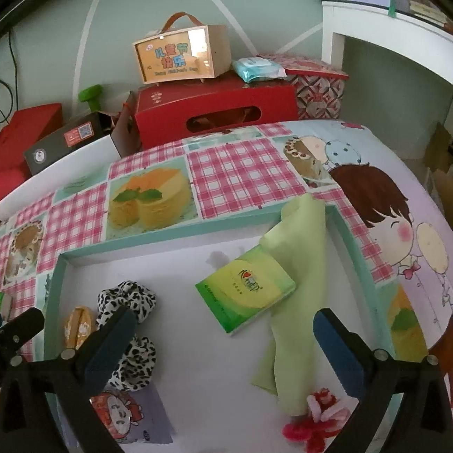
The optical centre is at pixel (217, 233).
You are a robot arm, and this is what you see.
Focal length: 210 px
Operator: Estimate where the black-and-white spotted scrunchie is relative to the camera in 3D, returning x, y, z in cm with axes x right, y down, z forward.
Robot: -6.6, 9.4, 12.5
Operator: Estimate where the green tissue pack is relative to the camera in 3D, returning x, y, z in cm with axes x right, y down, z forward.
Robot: 2.2, 2.7, 15.6
